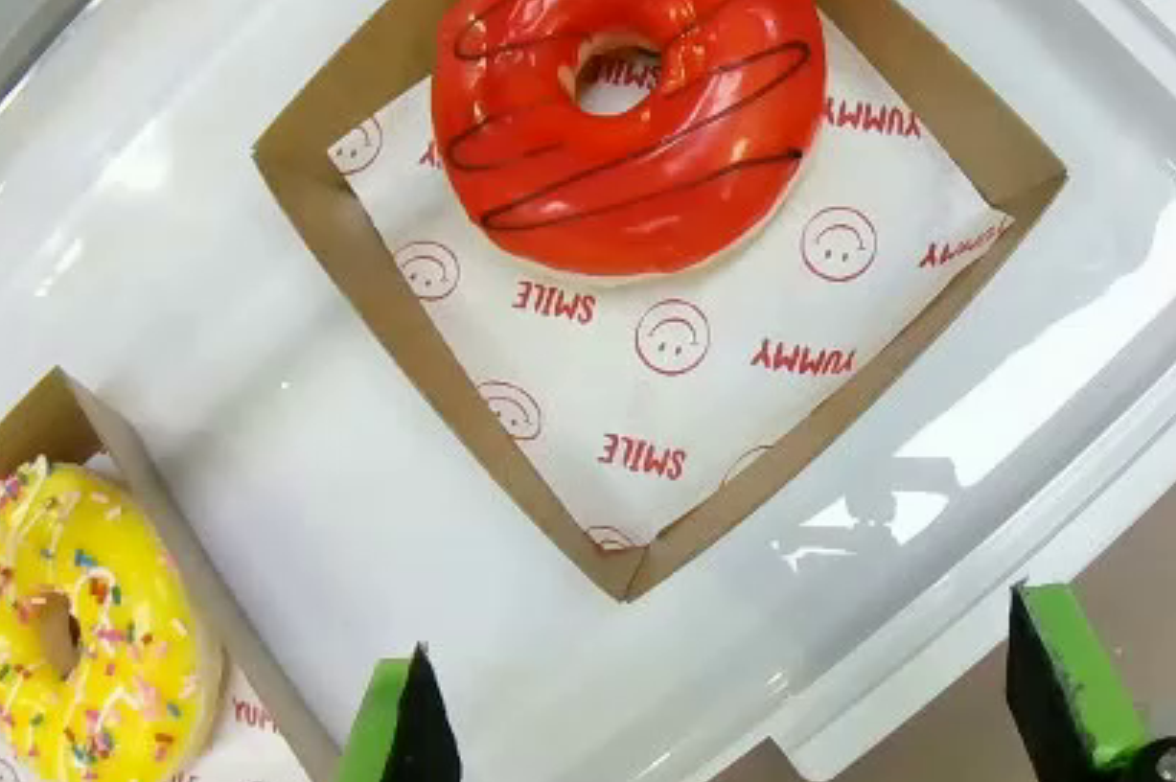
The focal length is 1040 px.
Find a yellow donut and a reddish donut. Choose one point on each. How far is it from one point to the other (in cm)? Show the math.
Yellow donut: at (56, 539), depth ≈ 23.3 cm
Reddish donut: at (651, 188), depth ≈ 21.8 cm
Difference across the image ≈ 17.7 cm
Depth difference = 23.3 − 21.8 = 1.5 cm
Distance = √(difference across the image² + depth difference²) = √(17.7² + 1.5²) = 17.8 cm
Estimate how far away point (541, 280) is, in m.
0.252
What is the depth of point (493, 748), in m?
0.237
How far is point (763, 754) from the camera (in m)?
0.232
